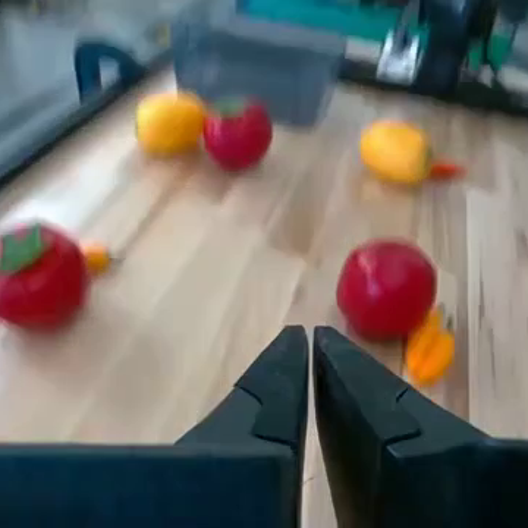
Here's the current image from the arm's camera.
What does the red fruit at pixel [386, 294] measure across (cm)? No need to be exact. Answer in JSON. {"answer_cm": 6}
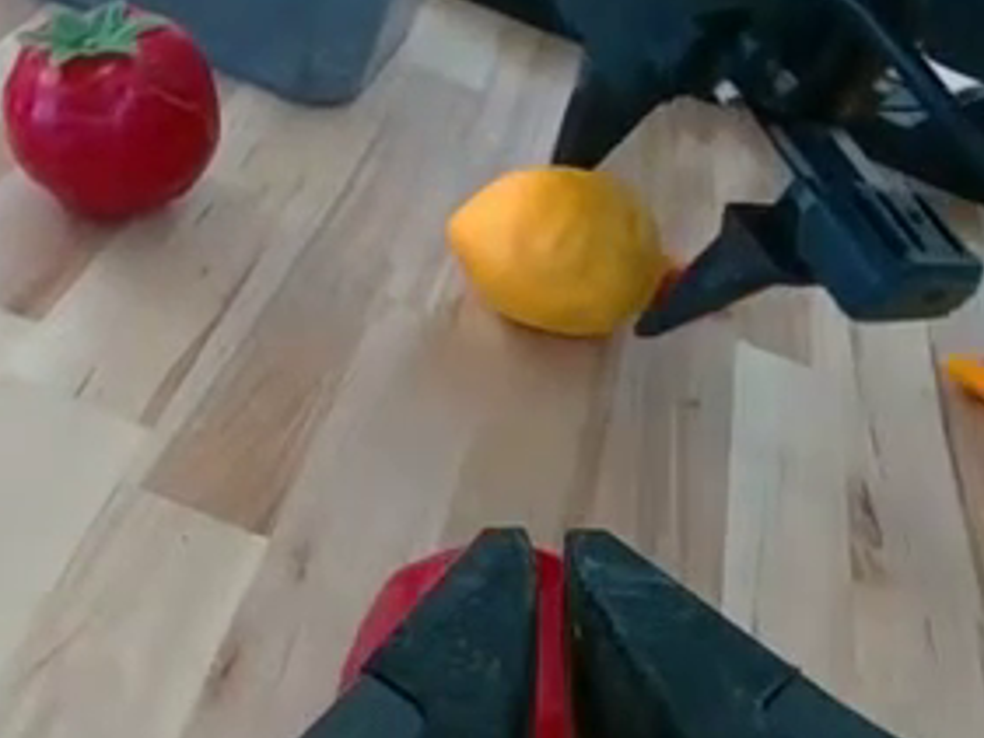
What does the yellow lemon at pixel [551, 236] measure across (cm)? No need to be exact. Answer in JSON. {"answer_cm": 7}
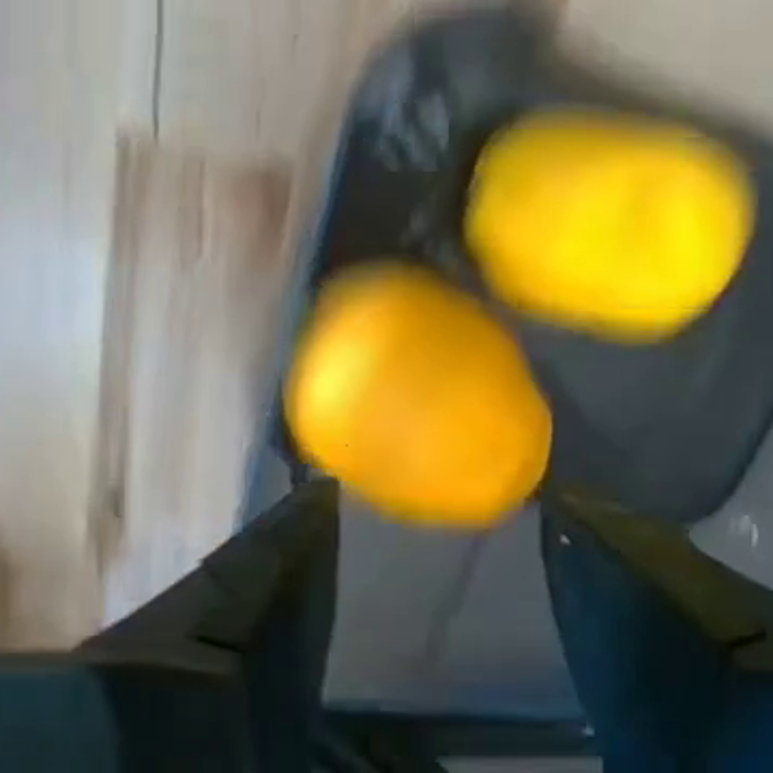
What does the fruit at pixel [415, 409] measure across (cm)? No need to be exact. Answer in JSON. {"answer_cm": 7}
